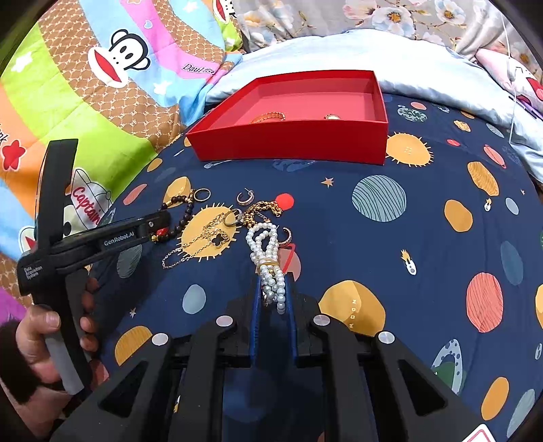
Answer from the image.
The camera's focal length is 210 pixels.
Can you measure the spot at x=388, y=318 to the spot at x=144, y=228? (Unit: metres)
It comes to 0.192 metres.
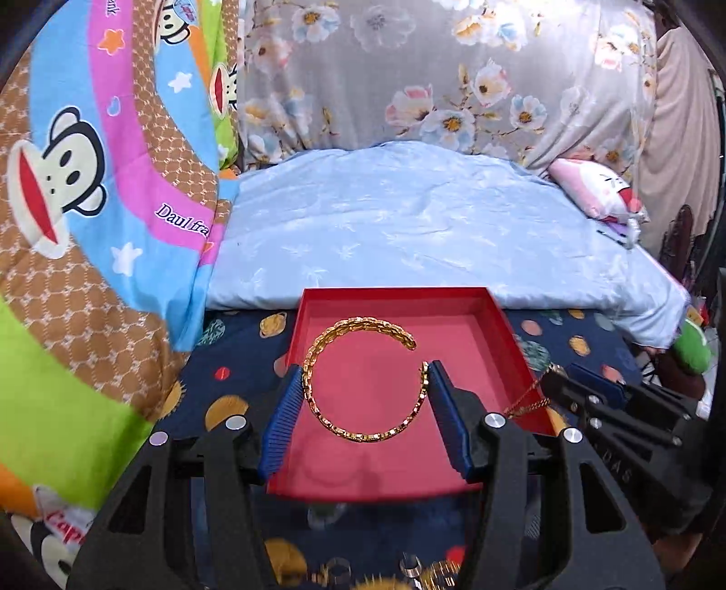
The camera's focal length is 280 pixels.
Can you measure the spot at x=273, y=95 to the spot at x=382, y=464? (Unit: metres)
It comes to 1.098 metres.
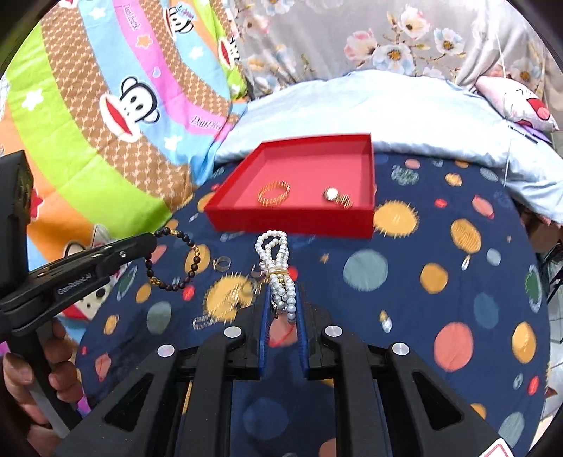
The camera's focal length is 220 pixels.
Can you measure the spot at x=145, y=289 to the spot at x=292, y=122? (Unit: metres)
It comes to 0.537 metres.
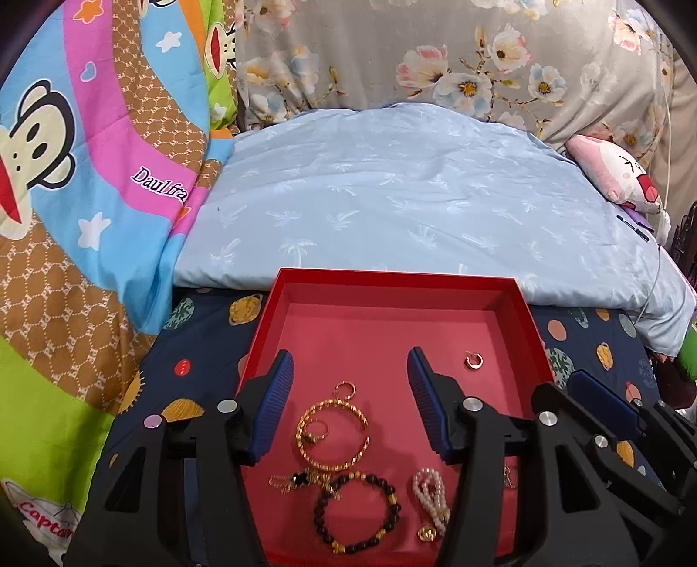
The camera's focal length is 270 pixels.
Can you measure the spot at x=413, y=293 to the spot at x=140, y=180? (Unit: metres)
It comes to 0.434 metres.
